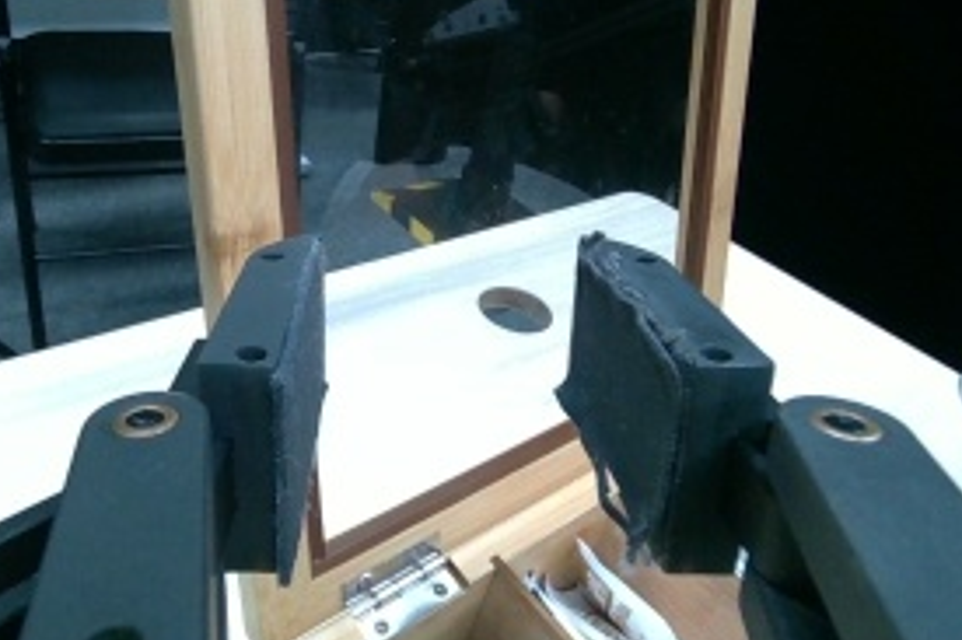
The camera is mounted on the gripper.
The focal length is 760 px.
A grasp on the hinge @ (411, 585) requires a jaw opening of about 1.8 cm.
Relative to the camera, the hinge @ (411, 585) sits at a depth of 23.7 cm.
